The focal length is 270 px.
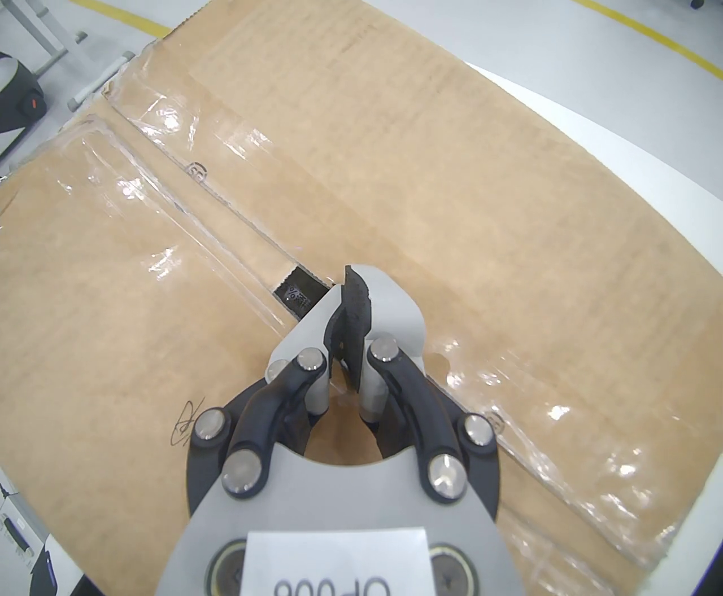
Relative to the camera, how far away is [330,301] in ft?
0.39

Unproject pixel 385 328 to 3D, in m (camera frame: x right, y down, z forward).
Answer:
(0.013, 0.014, 0.097)

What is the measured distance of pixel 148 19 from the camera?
1501 mm

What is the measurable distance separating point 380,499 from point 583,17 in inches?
27.70

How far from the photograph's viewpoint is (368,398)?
9.1 centimetres

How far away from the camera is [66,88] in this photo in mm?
1396

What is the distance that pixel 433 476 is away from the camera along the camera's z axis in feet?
0.18

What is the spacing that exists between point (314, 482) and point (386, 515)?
1.6 cm

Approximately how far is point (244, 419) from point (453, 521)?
0.05 m

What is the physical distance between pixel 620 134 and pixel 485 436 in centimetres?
46.1

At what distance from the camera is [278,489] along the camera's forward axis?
56 millimetres

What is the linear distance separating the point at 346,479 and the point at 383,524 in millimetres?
11

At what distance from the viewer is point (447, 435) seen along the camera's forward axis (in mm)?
64

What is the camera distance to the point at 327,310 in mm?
113

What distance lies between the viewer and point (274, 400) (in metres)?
0.07

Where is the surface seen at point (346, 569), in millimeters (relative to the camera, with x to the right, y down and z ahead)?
(0, 48, 44)

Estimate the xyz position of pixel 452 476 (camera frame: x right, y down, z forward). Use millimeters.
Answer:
(22, 39, 55)

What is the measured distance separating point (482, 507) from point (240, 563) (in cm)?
4.8
